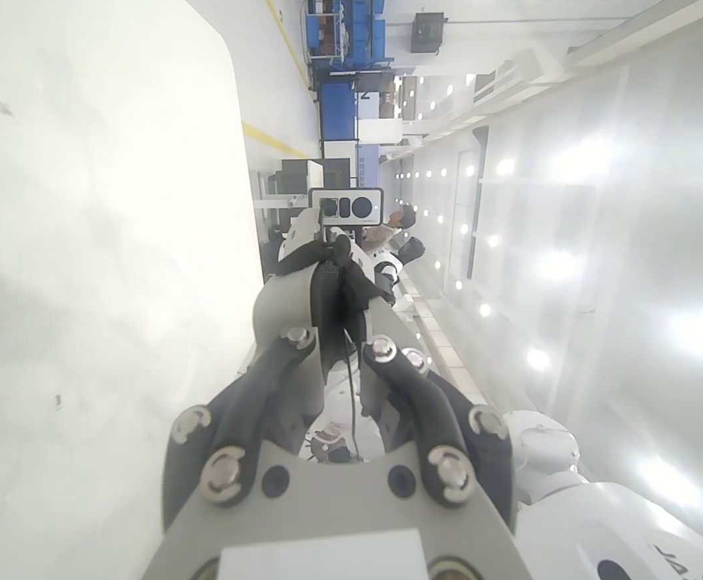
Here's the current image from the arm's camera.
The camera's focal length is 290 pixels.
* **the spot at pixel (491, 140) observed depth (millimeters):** 5599
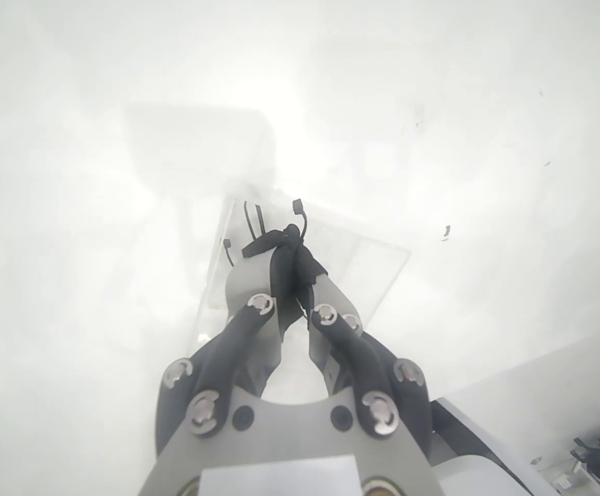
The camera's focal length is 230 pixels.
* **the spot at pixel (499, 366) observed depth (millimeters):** 254
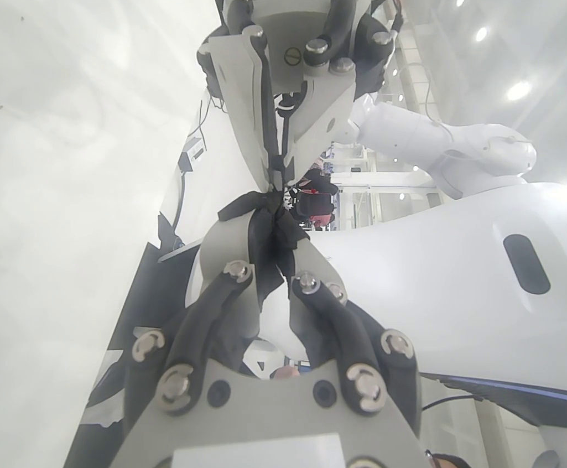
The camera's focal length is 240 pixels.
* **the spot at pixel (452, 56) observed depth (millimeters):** 4583
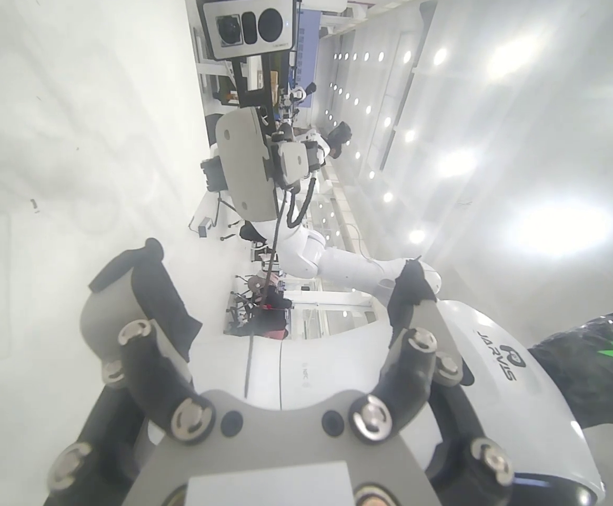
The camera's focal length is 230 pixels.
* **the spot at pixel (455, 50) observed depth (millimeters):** 4499
